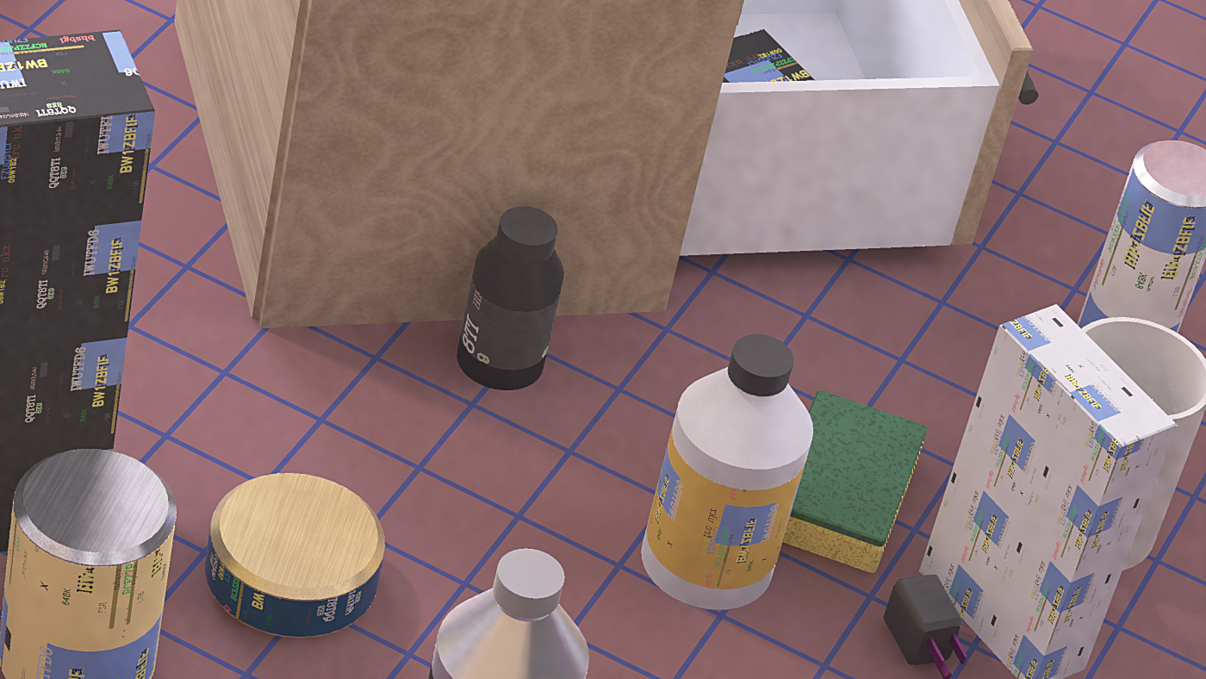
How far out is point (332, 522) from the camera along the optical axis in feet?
6.223

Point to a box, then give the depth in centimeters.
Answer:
(1046, 495), 188.5 centimeters

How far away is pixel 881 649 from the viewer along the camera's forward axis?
6.389 ft

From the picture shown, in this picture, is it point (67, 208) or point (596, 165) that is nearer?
point (67, 208)

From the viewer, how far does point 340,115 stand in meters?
1.951

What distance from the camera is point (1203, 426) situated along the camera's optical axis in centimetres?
211.3

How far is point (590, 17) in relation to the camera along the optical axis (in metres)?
1.946

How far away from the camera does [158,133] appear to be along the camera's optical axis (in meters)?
2.140

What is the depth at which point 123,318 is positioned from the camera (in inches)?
71.32

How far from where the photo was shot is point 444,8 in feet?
6.295

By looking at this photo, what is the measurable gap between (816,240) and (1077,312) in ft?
0.506

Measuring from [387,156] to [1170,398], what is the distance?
421 millimetres

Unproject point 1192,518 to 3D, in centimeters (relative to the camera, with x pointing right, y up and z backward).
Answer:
(31.1, -9.4, -205.7)

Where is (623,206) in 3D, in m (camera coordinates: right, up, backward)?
(0.011, 0.070, -2.043)

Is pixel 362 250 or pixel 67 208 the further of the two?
pixel 362 250

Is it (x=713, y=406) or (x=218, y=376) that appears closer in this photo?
(x=713, y=406)

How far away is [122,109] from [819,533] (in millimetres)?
455

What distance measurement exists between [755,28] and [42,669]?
2.206 ft
